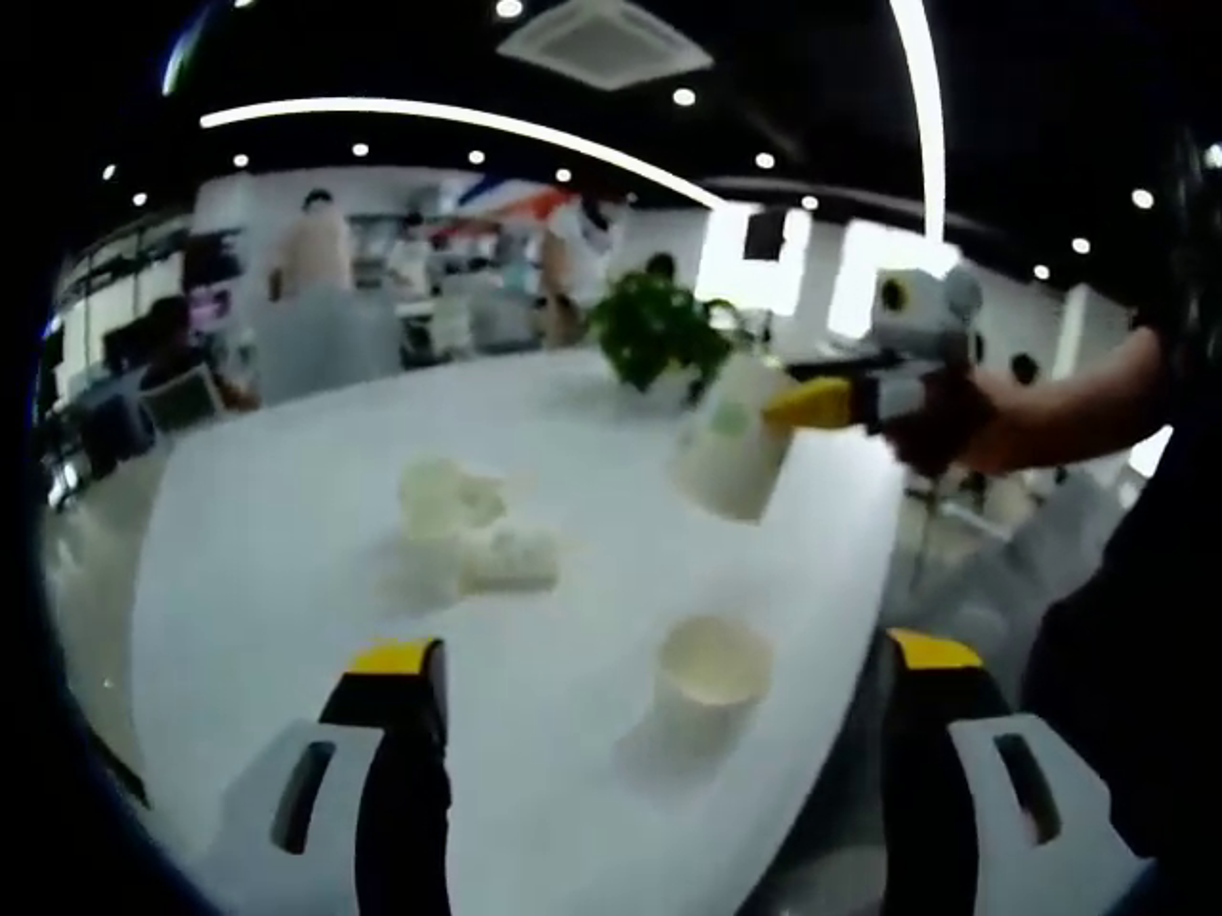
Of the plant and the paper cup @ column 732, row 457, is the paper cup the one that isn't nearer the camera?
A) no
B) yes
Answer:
A
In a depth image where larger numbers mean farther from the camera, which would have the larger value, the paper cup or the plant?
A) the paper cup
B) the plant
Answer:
B
